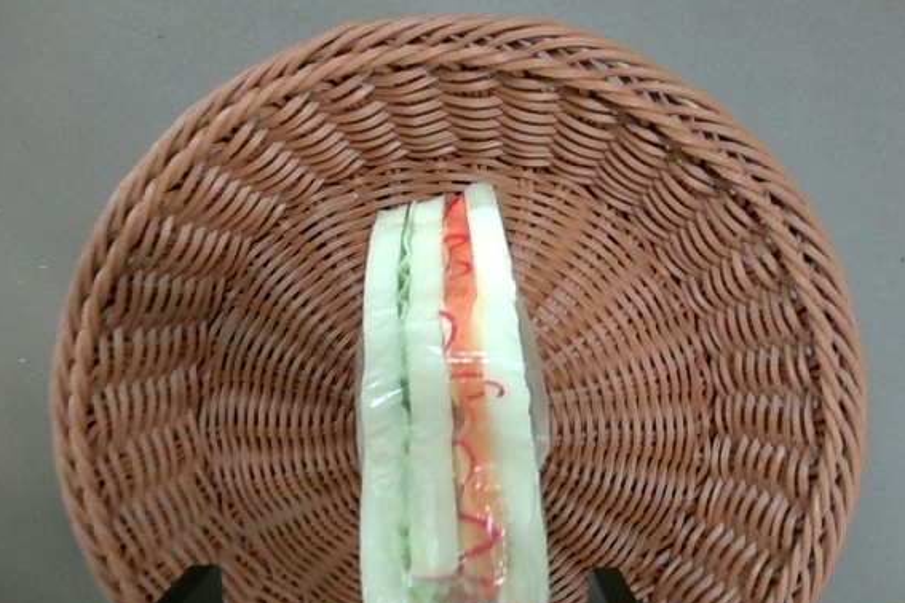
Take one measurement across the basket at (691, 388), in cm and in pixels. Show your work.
Physical size: about 28.8 cm
Edge pixels: (51, 384), (864, 384)
Size in the image = 864 - 51 = 813 px
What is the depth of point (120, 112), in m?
0.257
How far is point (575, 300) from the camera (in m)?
0.254
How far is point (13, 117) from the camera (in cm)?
25.9
